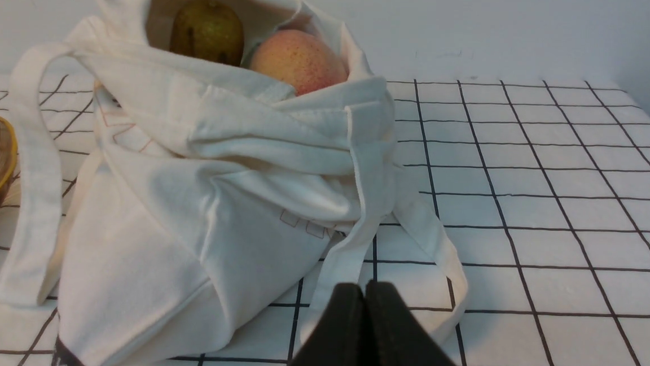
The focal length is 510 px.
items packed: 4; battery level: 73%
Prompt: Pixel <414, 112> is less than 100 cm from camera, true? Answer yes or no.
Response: Yes.

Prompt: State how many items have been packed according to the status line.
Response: The status line says that 4 items have been packed.

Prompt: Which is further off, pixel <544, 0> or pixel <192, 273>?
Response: Pixel <544, 0>.

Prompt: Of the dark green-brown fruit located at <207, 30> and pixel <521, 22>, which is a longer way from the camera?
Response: Pixel <521, 22>.

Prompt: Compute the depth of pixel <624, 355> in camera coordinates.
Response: 28.2 cm.

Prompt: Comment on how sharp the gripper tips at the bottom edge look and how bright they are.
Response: The gripper tips look dark and blurry.

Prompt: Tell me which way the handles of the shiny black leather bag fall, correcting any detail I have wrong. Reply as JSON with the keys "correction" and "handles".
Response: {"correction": "The bag is pale white fabric, not shiny black leather.", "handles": "They hang down over the sides and front of the bag."}

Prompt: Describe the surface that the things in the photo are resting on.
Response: They are resting on a white surface marked with a grid of dark lines.

